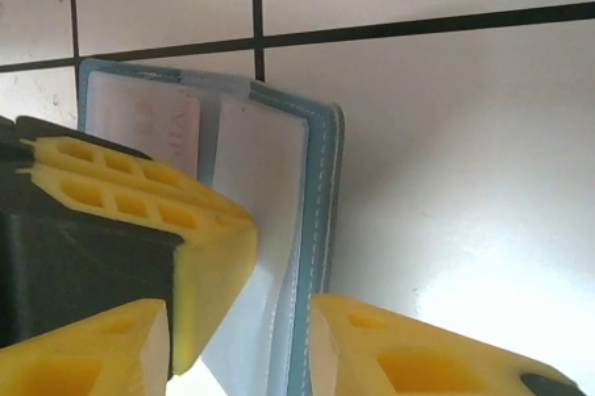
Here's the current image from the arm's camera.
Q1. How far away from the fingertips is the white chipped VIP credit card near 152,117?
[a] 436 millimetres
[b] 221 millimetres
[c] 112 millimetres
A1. c

